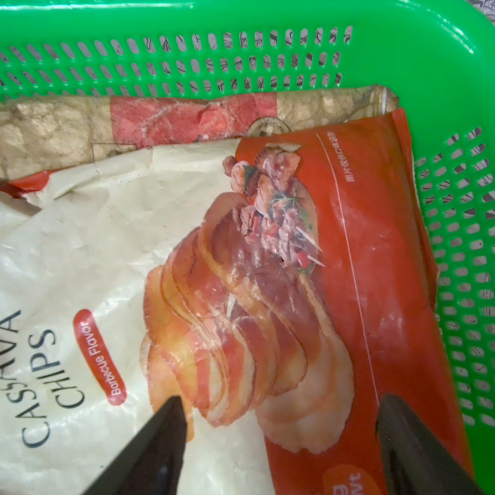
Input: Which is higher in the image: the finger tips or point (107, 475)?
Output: The finger tips
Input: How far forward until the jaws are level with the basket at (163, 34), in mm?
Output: 98 millimetres
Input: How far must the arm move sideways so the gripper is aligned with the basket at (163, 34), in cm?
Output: Left by 5.6 centimetres
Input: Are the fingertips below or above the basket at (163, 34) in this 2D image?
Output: Below
